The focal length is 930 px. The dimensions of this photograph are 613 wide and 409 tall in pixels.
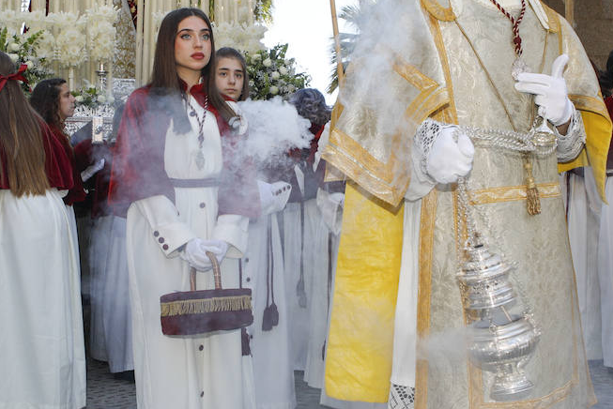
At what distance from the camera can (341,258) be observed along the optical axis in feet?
9.11

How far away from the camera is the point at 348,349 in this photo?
108 inches

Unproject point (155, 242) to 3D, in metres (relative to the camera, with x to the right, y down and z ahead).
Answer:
(-0.60, 0.15, 3.68)

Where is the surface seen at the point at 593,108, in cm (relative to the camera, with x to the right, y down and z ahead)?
(89, -30, 286)

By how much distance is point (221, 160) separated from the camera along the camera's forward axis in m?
3.81

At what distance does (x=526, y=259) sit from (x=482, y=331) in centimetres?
27

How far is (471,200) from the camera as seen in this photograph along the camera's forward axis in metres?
2.59

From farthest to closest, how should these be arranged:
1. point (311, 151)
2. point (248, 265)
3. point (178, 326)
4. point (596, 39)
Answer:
1. point (596, 39)
2. point (311, 151)
3. point (248, 265)
4. point (178, 326)

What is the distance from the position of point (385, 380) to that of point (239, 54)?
2807 mm

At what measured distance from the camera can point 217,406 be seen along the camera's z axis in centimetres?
381

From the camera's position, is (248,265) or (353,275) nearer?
(353,275)

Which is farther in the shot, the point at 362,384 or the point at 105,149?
the point at 105,149

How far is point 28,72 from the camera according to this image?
6.35 meters

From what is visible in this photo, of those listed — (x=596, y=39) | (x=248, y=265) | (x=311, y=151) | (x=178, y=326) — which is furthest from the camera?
(x=596, y=39)

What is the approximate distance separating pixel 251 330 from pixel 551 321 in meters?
2.53

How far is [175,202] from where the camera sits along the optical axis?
3.73m

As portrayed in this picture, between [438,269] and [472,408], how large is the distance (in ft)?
1.26

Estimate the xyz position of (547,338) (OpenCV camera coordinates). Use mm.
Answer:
(664, 366, 2598)

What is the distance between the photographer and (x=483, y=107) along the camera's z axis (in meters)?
2.65

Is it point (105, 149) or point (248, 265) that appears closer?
point (248, 265)

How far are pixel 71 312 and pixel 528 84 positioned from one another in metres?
2.90

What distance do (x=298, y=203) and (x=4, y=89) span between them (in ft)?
7.64

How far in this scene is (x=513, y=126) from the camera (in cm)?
267
